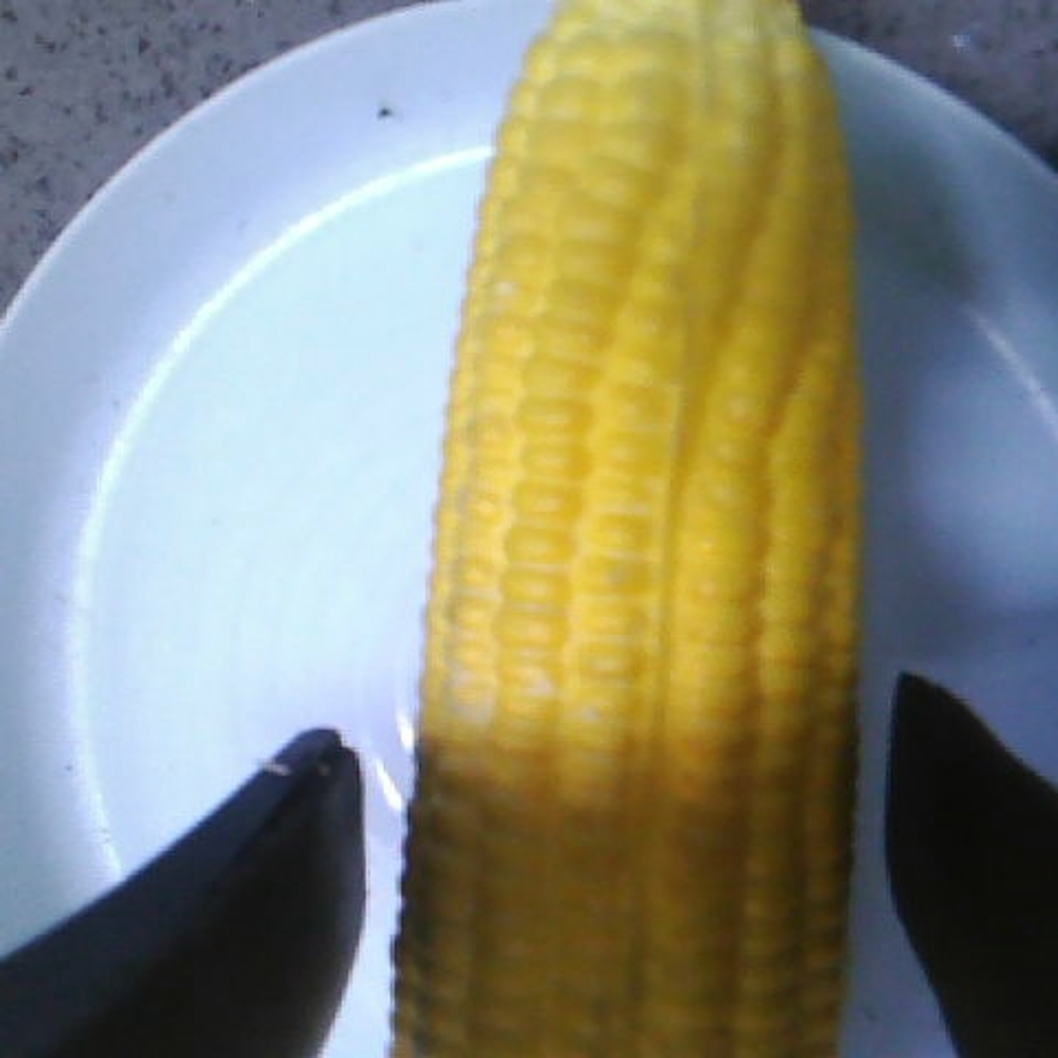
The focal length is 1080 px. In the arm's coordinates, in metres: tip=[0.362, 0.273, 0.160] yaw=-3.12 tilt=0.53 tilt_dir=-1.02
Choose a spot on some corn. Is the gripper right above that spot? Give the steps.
Corn: pixel (629, 832)
Where the gripper would land: (637, 801)
Gap right in the picture ≈ 0.004 m
Gap up in the picture ≈ 0.000 m
Picture right, in the arm's axes = (cos(yaw), sin(yaw)) = (cos(-3.12), sin(-3.12)) = (-1.000, -0.022)
Picture up, in the arm's axes = (-sin(yaw), cos(yaw)) = (0.022, -1.000)
Move = gap right · picture right + gap up · picture up = 0.004 · (-1.000, -0.022) + 0.000 · (0.022, -1.000) = (-0.004, 0.000) m
Goal = tip + move = (0.362, 0.273) + (-0.004, 0.000) = (0.358, 0.273) m
Distance to move = √((-0.004)² + 0.000²) = 0.004 m
Lined up (within 0.02 m)? 0.004 < 0.02, so yes
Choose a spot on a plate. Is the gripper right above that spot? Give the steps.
Plate: pixel (173, 560)
Where the gripper would land: (637, 801)
Gap right in the picture ≈ -0.081 m
Gap up in the picture ≈ 0.030 m
Picture right, in the arm's axes = (cos(yaw), sin(yaw)) = (cos(-3.12), sin(-3.12)) = (-1.000, -0.022)
Picture up, in the arm's axes = (-sin(yaw), cos(yaw)) = (0.022, -1.000)
Move = gap right · picture right + gap up · picture up = -0.081 · (-1.000, -0.022) + 0.030 · (0.022, -1.000) = (0.082, -0.028) m
Goal = tip + move = (0.362, 0.273) + (0.082, -0.028) = (0.444, 0.245) m
Distance to move = √(0.082² + (-0.028)²) = 0.087 m
Lined up (within 0.02 m)? 0.087 ≥ 0.02, so no
